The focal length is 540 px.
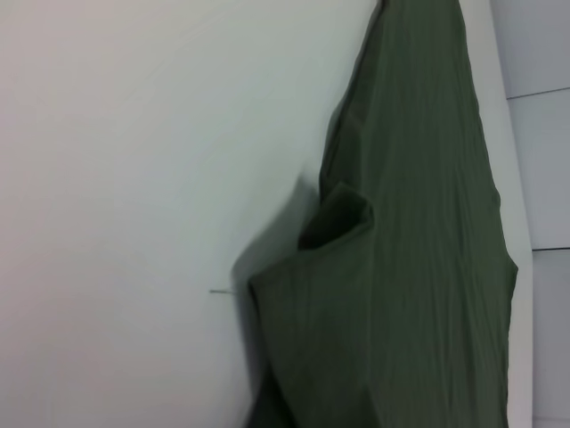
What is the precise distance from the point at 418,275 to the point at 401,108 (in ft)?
0.354

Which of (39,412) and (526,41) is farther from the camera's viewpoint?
(526,41)

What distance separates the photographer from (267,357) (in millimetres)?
178

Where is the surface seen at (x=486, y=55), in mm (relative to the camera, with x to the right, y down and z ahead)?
(288, -225, 760)

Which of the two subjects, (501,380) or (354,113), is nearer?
(354,113)

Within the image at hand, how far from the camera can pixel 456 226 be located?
18.95 inches

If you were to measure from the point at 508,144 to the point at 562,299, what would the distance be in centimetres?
36.0

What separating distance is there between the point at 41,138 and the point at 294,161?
112mm

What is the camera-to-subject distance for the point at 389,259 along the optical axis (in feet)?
0.984

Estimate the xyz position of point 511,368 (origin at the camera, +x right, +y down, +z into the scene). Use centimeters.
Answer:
(31.2, 20.2, 73.4)

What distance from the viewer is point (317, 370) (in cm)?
19.1

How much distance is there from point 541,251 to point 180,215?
1.170 metres

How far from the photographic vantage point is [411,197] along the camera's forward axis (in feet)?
1.165

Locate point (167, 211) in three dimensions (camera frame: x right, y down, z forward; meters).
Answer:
(-0.029, -0.002, 0.140)

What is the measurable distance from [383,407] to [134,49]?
0.209m

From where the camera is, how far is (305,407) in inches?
7.27

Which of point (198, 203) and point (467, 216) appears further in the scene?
point (467, 216)

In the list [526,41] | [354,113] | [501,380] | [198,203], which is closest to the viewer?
[198,203]

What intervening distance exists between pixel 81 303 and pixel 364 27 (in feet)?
0.786

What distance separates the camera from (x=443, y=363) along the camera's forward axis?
38.7 centimetres

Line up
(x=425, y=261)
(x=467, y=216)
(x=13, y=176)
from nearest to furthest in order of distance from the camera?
(x=13, y=176) < (x=425, y=261) < (x=467, y=216)

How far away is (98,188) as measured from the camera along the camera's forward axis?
0.397 feet

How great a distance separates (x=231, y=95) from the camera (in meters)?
0.172
